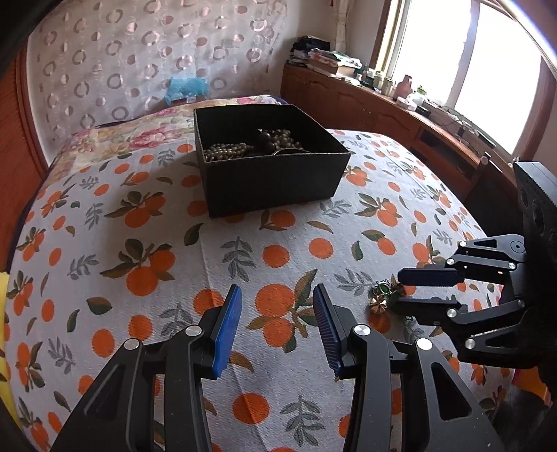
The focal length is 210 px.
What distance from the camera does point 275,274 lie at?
15.5cm

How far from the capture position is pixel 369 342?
6.8 centimetres

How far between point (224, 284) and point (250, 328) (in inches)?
1.42

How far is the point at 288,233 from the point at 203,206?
0.264 feet

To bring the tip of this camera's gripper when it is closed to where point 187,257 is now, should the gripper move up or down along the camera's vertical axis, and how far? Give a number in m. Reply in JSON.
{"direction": "up", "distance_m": 0.019}

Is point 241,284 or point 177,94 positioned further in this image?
point 177,94

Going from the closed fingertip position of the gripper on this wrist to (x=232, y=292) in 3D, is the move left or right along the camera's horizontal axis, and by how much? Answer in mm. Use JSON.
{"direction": "left", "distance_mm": 24}

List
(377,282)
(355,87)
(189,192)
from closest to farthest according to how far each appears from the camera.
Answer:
(377,282)
(189,192)
(355,87)

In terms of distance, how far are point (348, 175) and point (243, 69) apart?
1.978 m

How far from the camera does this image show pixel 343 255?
0.576 ft

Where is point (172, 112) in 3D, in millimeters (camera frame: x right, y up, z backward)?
(-610, 721, -980)

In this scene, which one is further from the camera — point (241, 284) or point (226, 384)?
point (241, 284)

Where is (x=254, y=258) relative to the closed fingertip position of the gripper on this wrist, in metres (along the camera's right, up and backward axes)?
(-0.018, 0.018, -0.030)

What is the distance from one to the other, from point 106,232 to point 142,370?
15.3 centimetres

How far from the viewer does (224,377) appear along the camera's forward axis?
0.106 m

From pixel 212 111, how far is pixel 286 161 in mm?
128

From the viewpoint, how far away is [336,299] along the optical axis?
5.87 inches

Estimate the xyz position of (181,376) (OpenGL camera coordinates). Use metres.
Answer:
(-0.031, -0.044, -0.052)

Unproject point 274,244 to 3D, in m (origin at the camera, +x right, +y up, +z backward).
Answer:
(-0.003, -0.006, -0.171)

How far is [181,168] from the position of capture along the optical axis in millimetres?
215

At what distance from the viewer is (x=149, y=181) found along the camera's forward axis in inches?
7.72

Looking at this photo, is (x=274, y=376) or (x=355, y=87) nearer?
(x=274, y=376)

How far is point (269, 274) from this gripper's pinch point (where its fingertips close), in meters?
0.026

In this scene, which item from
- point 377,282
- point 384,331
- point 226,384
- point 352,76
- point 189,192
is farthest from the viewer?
point 352,76

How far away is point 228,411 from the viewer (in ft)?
0.302

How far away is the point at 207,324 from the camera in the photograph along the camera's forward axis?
0.273 feet

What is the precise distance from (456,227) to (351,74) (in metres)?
1.773
